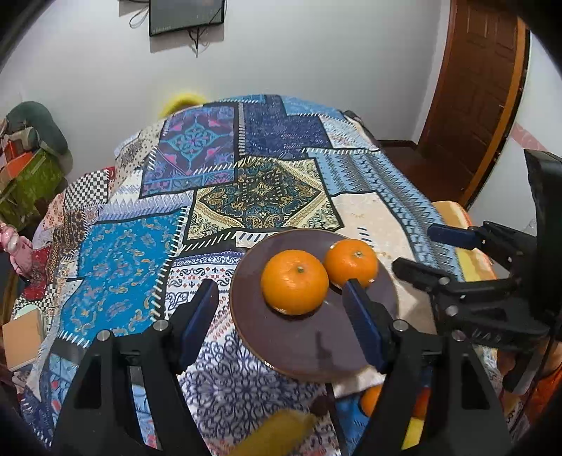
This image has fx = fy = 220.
[INFO] distance from camera to the surface at column 384, row 78 (inches): 50.7
[INFO] depth order the surface at column 185, row 342 vs the dark brown plate located at column 316, row 347 - farther: dark brown plate located at column 316, row 347
[INFO] Euclidean distance the surface at column 395, row 87 to the dark brown plate located at column 316, row 347 (inches): 78.3
[INFO] farther from viewpoint the patchwork cloth located at column 218, row 168 vs the surface at column 305, row 357: patchwork cloth located at column 218, row 168
[INFO] the surface at column 315, row 92 depth estimate (inches): 49.9
